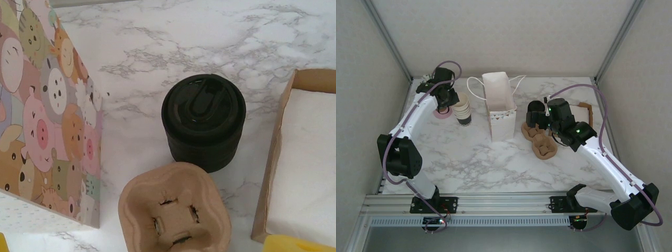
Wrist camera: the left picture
* **fingertip plane to the takeout coffee at pixel (x=204, y=118):** 7.2 in
* **gripper translation to the cartoon paper bag at pixel (x=15, y=105):** Left 3.4 in, up 0.8 in, forward 4.4 in
* **the cardboard tray at pixel (x=273, y=157) depth (from camera):** 11.2 in
* **the brown pulp cup carrier at pixel (x=186, y=231) L/R of the jaws:** Right
* **L/R offset from the jaws to the takeout coffee at pixel (x=204, y=118):** Right 2.7 in
* **lateral gap from the jaws to the cardboard tray at pixel (x=273, y=157):** Right 6.0 in
* **the brown pulp cup carrier at pixel (x=186, y=231) depth along approach from the gripper tips:** 6.1 in
